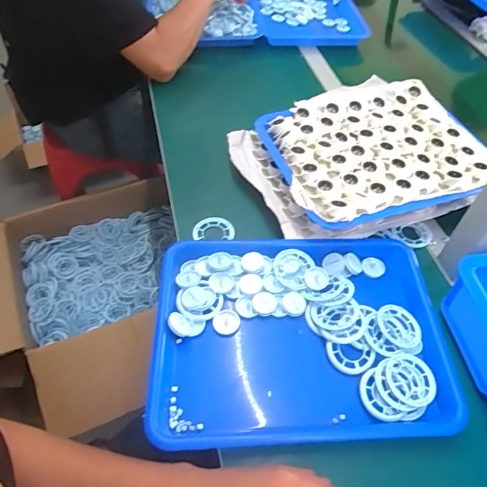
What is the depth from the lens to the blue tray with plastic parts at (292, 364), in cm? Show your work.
Opposite edges: (144, 411), (468, 407)
Actual size across the view ≈ 39.0 cm
Size in pixels = √((468 - 144)² + (411 - 407)²) = 324 px
Focal length ≈ 420 px
Distance from the camera = focal length × actual size / size in pixels = 420 × 39.0 / 324 = 50.6 cm
